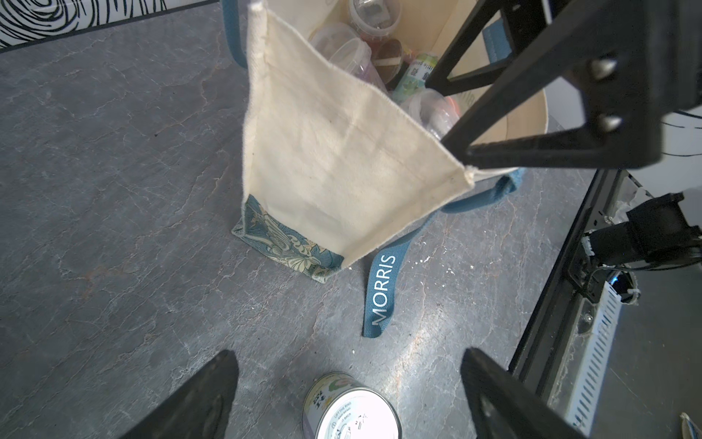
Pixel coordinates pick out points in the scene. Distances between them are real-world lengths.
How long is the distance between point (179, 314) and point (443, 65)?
1.067 ft

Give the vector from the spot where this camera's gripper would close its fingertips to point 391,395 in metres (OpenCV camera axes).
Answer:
(0.049, 0.138, 0.190)

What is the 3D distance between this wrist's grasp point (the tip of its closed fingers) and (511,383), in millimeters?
54

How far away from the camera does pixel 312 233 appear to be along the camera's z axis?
0.727 ft

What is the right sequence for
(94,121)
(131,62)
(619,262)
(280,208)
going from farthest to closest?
(619,262)
(131,62)
(94,121)
(280,208)

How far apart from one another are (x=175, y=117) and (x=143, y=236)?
0.155 metres

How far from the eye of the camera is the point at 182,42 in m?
0.371

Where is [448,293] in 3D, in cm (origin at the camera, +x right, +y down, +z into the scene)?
(14.3, 9.6, 35.2)

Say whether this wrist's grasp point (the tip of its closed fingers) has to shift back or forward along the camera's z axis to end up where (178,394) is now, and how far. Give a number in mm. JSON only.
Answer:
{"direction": "back", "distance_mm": 26}

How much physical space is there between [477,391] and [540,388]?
375 mm

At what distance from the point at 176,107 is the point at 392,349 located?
16.14 inches

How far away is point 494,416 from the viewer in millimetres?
76

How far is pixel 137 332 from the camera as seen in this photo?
241 millimetres

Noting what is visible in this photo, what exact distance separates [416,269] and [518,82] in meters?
0.281

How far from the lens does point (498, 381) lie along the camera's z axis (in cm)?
7.4

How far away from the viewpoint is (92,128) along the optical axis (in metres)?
0.293

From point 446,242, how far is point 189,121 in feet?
1.322

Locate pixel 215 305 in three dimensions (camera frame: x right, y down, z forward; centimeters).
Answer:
(-14.5, 8.5, 26.7)

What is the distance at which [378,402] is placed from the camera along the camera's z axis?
208 mm

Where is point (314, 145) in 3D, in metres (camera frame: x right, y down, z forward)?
(-0.020, -0.043, 0.148)

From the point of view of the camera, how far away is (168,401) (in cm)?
6.8

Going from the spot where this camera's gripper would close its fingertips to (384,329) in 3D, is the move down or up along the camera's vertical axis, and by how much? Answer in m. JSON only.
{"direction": "down", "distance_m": 0.067}

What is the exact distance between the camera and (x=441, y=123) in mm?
188

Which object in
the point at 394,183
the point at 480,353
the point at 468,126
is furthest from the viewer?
the point at 394,183

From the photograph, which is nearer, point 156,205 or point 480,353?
point 480,353

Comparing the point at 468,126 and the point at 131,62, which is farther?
the point at 131,62
